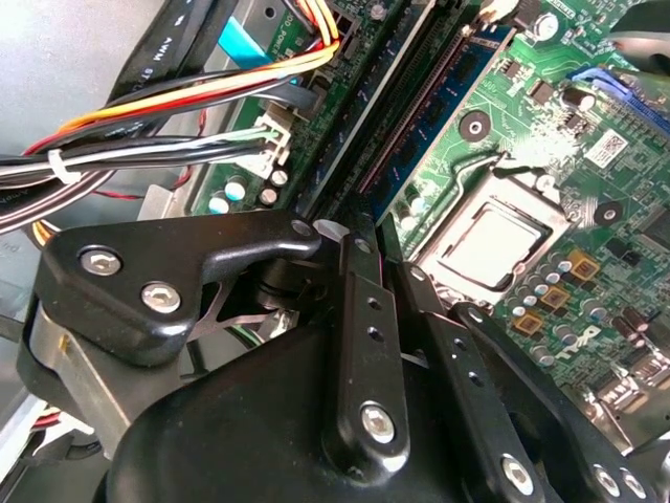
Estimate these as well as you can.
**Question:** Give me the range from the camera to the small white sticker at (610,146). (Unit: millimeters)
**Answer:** The distance from the camera to the small white sticker at (610,146) is 161 mm.

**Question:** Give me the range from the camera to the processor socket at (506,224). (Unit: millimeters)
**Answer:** The distance from the camera to the processor socket at (506,224) is 173 mm.

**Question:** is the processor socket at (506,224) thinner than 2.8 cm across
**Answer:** nope

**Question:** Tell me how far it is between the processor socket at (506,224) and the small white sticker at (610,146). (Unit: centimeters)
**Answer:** The distance from the processor socket at (506,224) to the small white sticker at (610,146) is 4.9 cm.

